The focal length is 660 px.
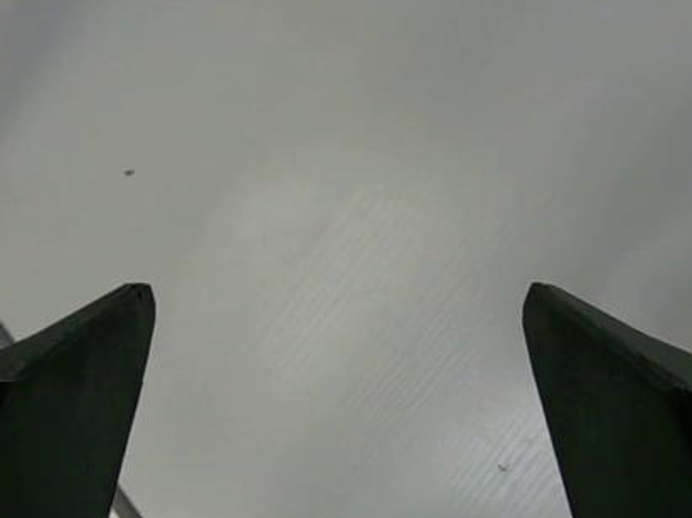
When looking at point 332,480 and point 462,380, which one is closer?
point 462,380

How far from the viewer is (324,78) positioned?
380 millimetres

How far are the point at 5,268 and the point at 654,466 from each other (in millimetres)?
509

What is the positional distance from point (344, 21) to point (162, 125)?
0.473ft

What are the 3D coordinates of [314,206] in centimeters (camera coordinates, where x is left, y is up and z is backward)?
(1.8, 3.1, -37.8)

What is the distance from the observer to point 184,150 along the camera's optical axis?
0.425m

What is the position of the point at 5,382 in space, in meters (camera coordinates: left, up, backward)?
(0.046, -0.017, -0.090)

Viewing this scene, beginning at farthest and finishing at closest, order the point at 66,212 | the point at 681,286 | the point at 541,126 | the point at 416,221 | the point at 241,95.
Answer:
the point at 66,212 → the point at 241,95 → the point at 416,221 → the point at 541,126 → the point at 681,286

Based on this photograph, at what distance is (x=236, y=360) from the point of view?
1.301 ft

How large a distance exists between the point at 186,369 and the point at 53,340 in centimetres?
31.5

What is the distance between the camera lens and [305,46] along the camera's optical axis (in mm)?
387

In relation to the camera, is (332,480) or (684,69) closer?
(684,69)

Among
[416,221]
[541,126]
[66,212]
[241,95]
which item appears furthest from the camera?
[66,212]

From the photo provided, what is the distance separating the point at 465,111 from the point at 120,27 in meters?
0.270

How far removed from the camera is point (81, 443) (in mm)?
112

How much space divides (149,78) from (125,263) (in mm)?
128

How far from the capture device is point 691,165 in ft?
0.952

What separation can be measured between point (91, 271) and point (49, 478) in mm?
382

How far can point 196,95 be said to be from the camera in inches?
16.68

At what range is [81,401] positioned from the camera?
112 mm

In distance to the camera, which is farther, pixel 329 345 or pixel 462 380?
pixel 329 345

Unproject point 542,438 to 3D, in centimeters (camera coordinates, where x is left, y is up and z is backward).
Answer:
(-9.2, -8.3, -31.4)

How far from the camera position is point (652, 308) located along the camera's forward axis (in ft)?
0.968
